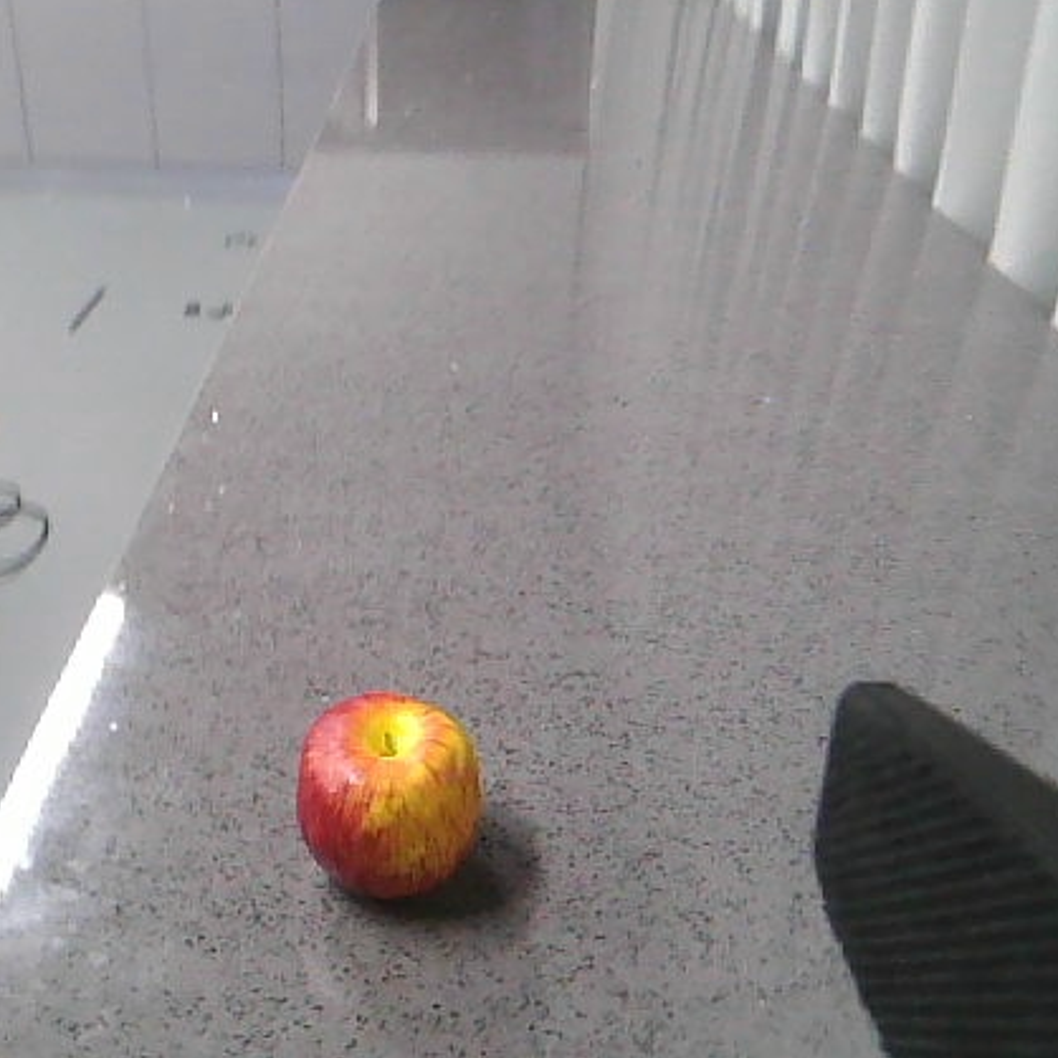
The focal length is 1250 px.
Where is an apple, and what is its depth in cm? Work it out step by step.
Position in the image: (388, 796)
Edges: (389, 692), (389, 897)
Size in pixels = 897 - 692 = 205 px
Actual size ~ 7.6 cm
Distance from the camera = focal length * actual size / size in pixels = 1250 * 7.6 / 205 = 46.3 cm
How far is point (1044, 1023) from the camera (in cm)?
8.5
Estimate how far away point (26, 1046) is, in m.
0.431
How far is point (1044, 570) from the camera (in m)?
0.685
